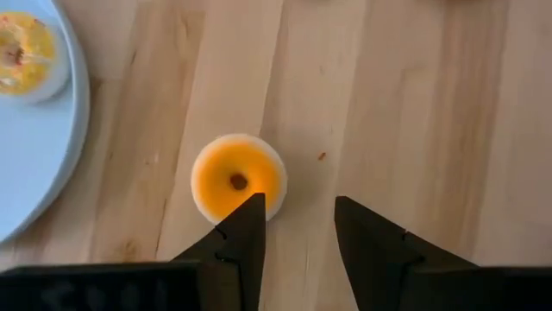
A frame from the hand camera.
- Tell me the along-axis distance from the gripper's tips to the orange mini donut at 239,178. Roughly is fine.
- 0.04 m
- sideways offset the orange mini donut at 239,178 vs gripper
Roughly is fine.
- 0.03 m left
